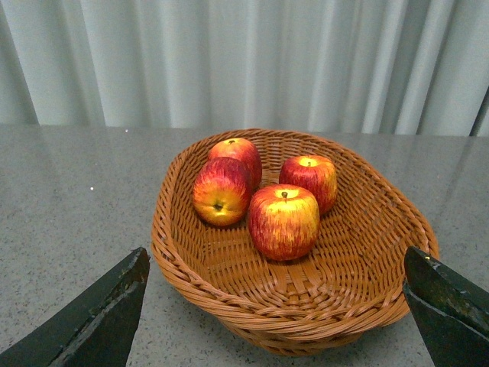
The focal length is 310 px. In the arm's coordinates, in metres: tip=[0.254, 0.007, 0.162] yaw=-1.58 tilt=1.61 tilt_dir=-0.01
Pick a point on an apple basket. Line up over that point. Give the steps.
Apple basket: pixel (197, 259)
Where the gripper would land: below the image
Offset right in the image: about -0.049 m
Offset up in the image: about 0.138 m
Image right, in the arm's axes = (cos(yaw), sin(yaw)) = (cos(-1.58), sin(-1.58)) = (-0.009, -1.000)
Image up, in the arm's axes = (-sin(yaw), cos(yaw)) = (1.000, -0.009)
Move = offset right * image right + offset up * image up = -0.049 * (-0.009, -1.000) + 0.138 * (1.000, -0.009) = (0.138, 0.048) m
Goal = tip + move = (0.254, 0.007) + (0.138, 0.048) = (0.392, 0.055) m
Length of the move = sqrt(0.138^2 + 0.048^2) = 0.146 m
Lined up already (within 0.02 m)? 0.146 >= 0.02, so no
